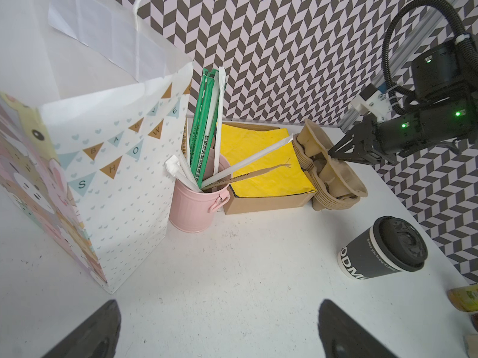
From the hand's current position, the round black lid is to the right.
For the jaws to reach the paper bag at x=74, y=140, they need to travel 3 inches to the left, 3 inches up and 2 inches forward.
With the gripper as reference, the pink cup sits to the left.
